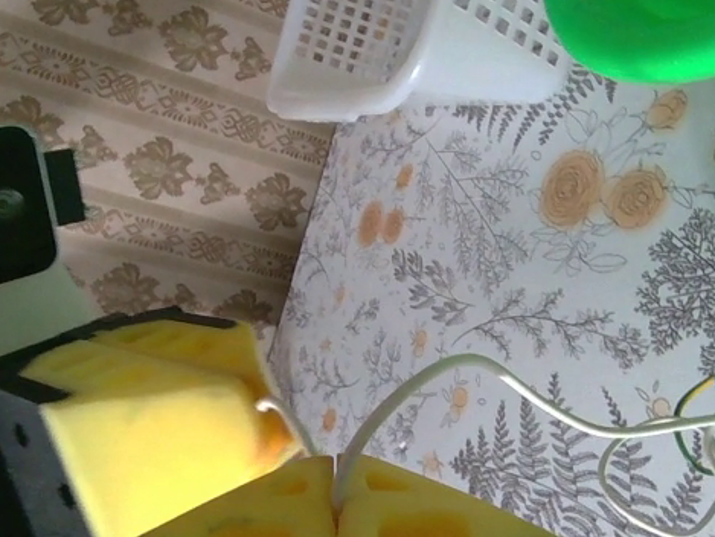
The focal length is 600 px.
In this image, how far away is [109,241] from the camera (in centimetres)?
62.5

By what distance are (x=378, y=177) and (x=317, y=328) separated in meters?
0.148

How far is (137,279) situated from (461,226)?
40.8 centimetres

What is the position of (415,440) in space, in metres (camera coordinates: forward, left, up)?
(0.373, -0.036, -0.106)

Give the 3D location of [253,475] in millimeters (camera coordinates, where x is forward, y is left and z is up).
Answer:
(106, 19, -37)

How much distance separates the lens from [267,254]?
69.6cm

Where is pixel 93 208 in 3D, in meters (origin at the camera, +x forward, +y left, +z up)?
(0.612, 0.278, 0.064)

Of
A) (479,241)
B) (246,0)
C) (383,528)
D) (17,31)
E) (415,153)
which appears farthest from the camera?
(246,0)

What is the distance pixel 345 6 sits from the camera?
18.39 inches

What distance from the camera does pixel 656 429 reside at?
0.219 meters

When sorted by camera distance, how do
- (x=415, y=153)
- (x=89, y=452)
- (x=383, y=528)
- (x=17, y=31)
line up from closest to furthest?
1. (x=383, y=528)
2. (x=89, y=452)
3. (x=415, y=153)
4. (x=17, y=31)

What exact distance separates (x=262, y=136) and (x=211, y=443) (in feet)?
1.949

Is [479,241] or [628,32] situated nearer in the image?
[628,32]

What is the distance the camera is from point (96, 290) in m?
0.630

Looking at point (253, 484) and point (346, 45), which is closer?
point (253, 484)

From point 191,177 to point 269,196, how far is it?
0.090 metres

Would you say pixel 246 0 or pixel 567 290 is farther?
pixel 246 0

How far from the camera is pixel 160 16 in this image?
598mm

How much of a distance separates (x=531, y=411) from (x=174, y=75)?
0.505 metres

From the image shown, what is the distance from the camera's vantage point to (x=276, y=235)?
2.284 feet

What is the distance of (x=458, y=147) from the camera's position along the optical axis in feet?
1.319

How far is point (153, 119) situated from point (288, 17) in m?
0.227

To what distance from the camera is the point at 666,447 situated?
0.752 feet
